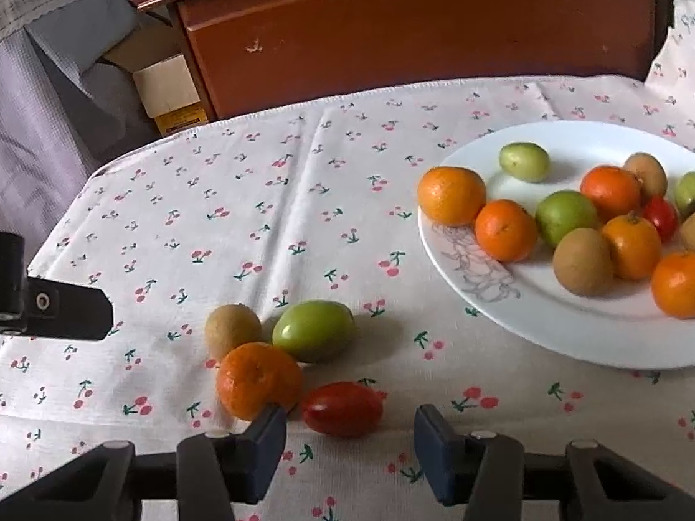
To move the plate located at (605, 342) toward the middle of the image, do I slide it left or right?
[a] right
[b] left
b
Where would you grab the plate located at (605, 342), its right or left side, to pull it in toward the middle of the image?
[a] right
[b] left
b
